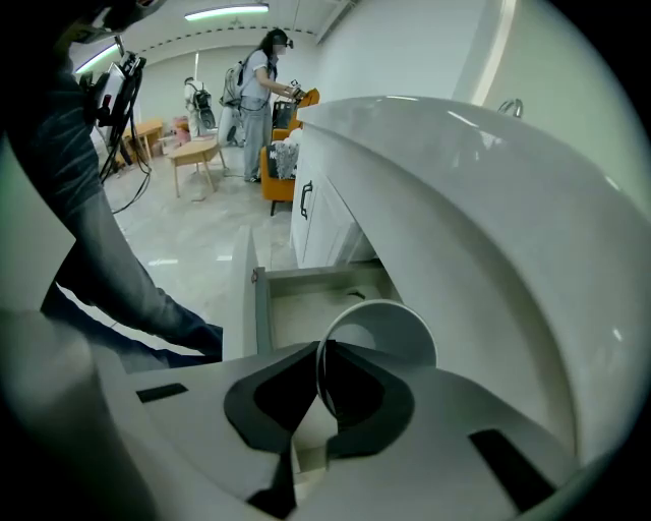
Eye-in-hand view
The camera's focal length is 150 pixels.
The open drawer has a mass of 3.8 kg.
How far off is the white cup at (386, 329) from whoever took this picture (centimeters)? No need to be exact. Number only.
12
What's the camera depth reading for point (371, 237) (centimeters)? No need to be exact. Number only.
19
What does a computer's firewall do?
Filters network traffic
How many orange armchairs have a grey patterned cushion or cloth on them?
Just one
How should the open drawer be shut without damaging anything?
Push it in gently once the gripper and everything else are clear of it.
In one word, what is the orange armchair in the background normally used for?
Sitting
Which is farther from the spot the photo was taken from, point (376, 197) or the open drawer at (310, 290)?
open drawer at (310, 290)
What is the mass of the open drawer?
The open drawer has a mass of 3.8 kg.
